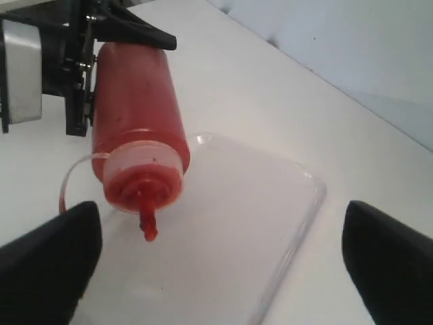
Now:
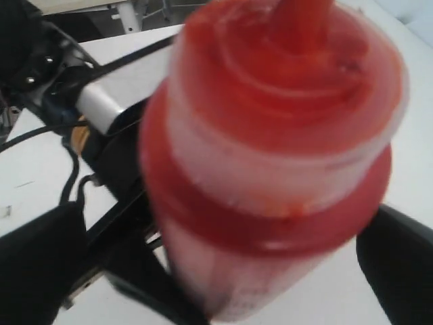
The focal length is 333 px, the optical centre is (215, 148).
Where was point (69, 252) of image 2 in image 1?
on the gripper
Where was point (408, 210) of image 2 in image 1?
[236, 136]
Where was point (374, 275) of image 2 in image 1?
on the gripper
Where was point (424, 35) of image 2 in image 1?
[243, 15]
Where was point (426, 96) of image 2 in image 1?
[247, 58]
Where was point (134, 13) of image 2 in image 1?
out of view
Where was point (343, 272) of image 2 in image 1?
[191, 187]
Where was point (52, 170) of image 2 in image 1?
out of view
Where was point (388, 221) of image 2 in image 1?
on the gripper
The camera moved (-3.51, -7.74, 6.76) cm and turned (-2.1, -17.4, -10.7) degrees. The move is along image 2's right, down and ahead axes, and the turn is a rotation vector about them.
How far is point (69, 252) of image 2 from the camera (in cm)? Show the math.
Match in image 1: it moves with the camera, so can't triangulate
Depth ≈ 10.9 cm
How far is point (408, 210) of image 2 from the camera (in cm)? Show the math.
Match in image 1: (236, 136)
Lens distortion: small
Without the rotation = (236, 136) rotated by (2.1, 17.4, 10.7) degrees = (346, 137)
Disparity in y = 137 − 210 = -73 px
Pixels from centre = 137 − 148 = -11 px
Depth = (focal length × move down − pixels from centre × move ahead) / disparity = (333 × (-7.74) − (-11) × 6.76) / (-73) = (-2577.42 − (-74.36)) / (-73) = -2503.06 / (-73) = 34.3 cm
